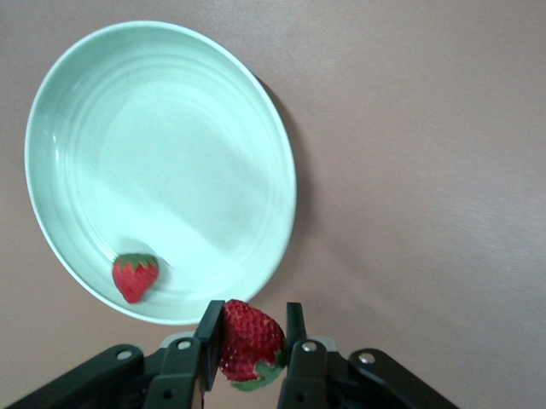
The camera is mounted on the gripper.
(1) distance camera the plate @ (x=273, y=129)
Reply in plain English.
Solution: The z-distance from the camera to the plate @ (x=273, y=129) is 19.7 cm.
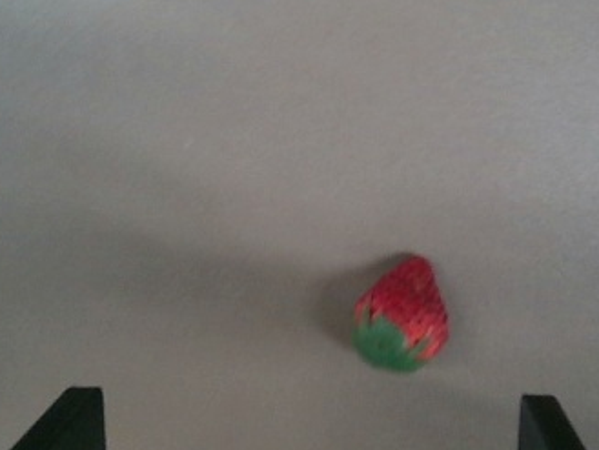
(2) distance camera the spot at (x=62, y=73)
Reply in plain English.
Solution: The z-distance from the camera to the spot at (x=62, y=73) is 24.0 cm.
